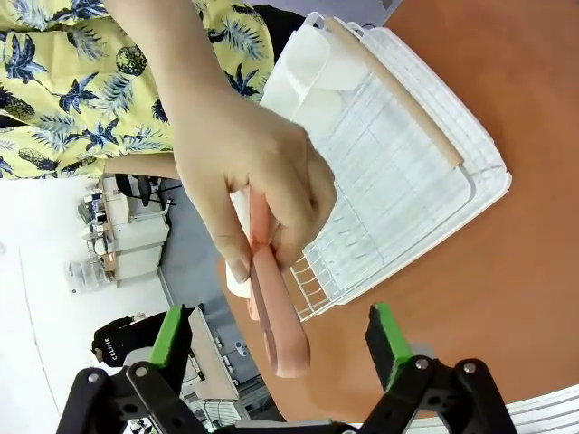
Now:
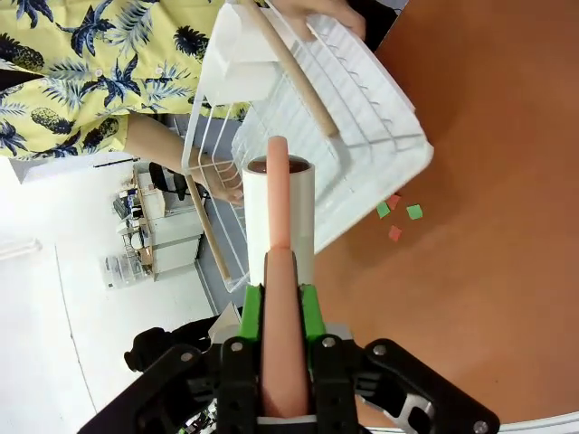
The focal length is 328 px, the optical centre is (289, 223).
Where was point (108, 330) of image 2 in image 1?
[71, 336]
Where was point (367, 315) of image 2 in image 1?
[337, 313]
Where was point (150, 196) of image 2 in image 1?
[114, 201]
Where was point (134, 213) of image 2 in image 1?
[98, 218]
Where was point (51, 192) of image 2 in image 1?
[16, 194]
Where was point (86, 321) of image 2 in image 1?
[49, 327]
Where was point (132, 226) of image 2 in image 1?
[96, 231]
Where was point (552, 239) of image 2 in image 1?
[510, 236]
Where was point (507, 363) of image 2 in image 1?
[472, 352]
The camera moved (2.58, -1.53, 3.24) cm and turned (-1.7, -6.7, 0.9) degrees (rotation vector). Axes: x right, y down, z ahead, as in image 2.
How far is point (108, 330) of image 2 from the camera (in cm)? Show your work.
Match in image 1: (71, 336)
Lens distortion: too large to triangulate
Estimated depth ≈ 436.3 cm
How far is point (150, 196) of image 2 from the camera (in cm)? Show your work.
Match in image 1: (114, 201)
Lens distortion: too large to triangulate
Estimated depth ≈ 413.2 cm
